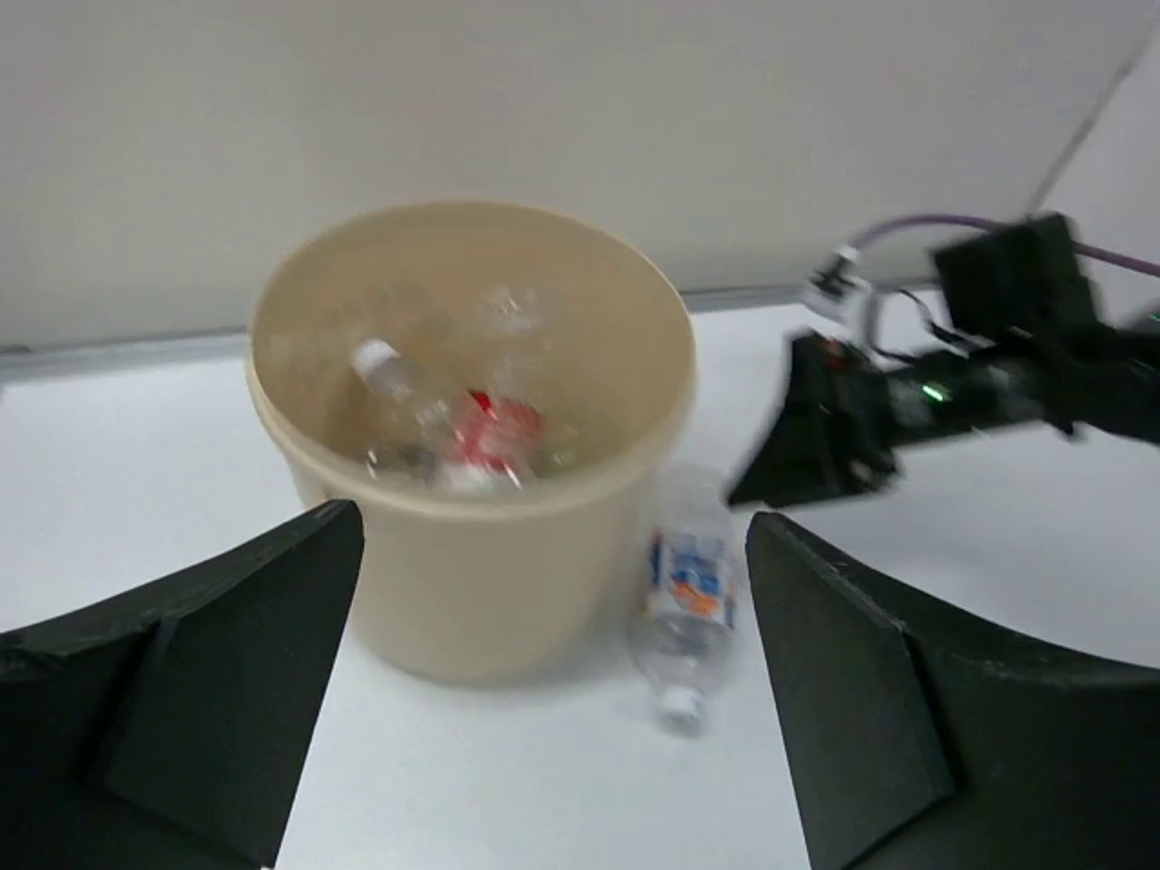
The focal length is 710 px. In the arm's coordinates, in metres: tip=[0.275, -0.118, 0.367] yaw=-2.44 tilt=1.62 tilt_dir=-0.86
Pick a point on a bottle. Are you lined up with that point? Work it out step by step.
Bottle: at (682, 629)
Spot straight below the gripper: below the image
Error right in the image: about 0.121 m
Error up in the image: about 0.141 m
Image right, in the arm's axes = (cos(yaw), sin(yaw)) = (cos(-2.44), sin(-2.44)) = (-0.764, -0.645)
Image up, in the arm's axes = (-sin(yaw), cos(yaw)) = (0.645, -0.764)
Move = error right * image right + error up * image up = 0.121 * (-0.764, -0.645) + 0.141 * (0.645, -0.764) = (-0.001, -0.186) m
Goal = tip + move = (0.275, -0.118) + (-0.001, -0.186) = (0.274, -0.304) m
Length of the move = sqrt((-0.001)^2 + (-0.186)^2) = 0.186 m
Lined up (within 0.02 m)? 0.186 >= 0.02, so no
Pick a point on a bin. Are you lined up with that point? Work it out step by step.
Bin: at (477, 588)
Spot straight below the gripper: below the image
Error right in the image: about -0.017 m
Error up in the image: about 0.097 m
Image right, in the arm's axes = (cos(yaw), sin(yaw)) = (cos(-2.44), sin(-2.44)) = (-0.764, -0.645)
Image up, in the arm's axes = (-sin(yaw), cos(yaw)) = (0.645, -0.764)
Move = error right * image right + error up * image up = -0.017 * (-0.764, -0.645) + 0.097 * (0.645, -0.764) = (0.076, -0.063) m
Goal = tip + move = (0.275, -0.118) + (0.076, -0.063) = (0.351, -0.181) m
Length of the move = sqrt(0.076^2 + (-0.063)^2) = 0.099 m
Lined up (within 0.02 m)? 0.099 >= 0.02, so no
